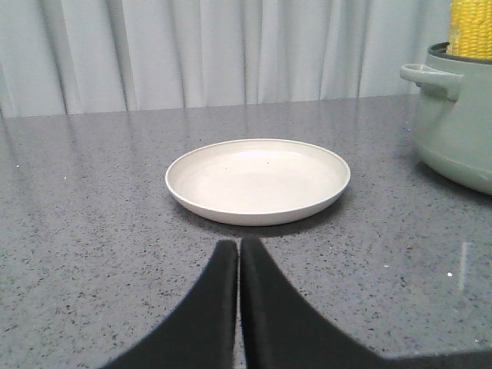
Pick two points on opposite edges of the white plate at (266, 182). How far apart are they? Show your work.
Physical size: about 18.5 cm
Opposite edges: (166, 182), (347, 182)
Size in pixels = 347 - 166 = 181 px
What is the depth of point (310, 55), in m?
0.795
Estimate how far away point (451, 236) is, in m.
0.332
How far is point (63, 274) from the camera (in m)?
0.310
